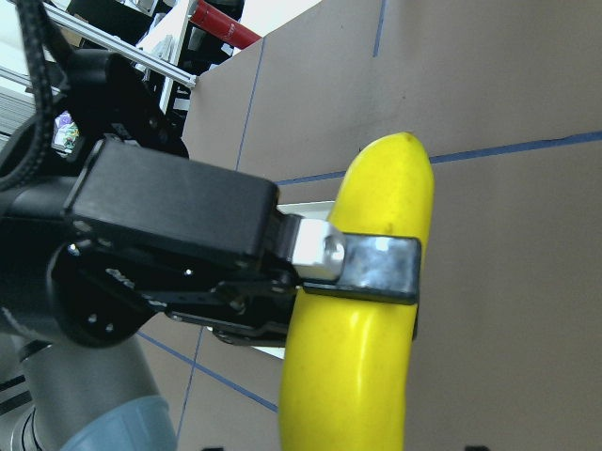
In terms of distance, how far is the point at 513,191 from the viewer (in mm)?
491

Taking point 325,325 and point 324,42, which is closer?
point 325,325

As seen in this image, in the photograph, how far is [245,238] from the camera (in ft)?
0.398

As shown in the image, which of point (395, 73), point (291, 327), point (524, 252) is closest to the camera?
point (291, 327)

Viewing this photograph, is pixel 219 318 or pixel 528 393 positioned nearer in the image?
pixel 219 318

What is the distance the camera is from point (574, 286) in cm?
42.0

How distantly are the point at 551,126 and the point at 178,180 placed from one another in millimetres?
474

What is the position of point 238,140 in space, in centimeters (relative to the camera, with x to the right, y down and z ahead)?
(-15.4, -20.2, 104.9)

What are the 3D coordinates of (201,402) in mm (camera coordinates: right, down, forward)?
(-204, 364, 885)

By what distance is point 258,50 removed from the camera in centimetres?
108.7

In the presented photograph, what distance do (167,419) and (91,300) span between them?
0.147 metres

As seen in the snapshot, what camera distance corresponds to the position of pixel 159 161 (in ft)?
0.428

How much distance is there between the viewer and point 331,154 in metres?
0.761

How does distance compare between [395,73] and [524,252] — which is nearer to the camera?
[524,252]

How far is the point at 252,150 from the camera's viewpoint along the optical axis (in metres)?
0.984

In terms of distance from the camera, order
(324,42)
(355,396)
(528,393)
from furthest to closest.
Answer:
(324,42) → (528,393) → (355,396)

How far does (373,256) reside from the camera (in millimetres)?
139

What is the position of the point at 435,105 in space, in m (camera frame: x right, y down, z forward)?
(0.187, -0.166, 0.608)

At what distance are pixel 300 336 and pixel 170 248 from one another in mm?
52

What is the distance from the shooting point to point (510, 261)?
47.4 centimetres

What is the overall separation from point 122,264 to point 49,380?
5.89 inches

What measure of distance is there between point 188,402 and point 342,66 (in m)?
0.755

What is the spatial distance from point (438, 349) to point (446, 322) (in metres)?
0.032
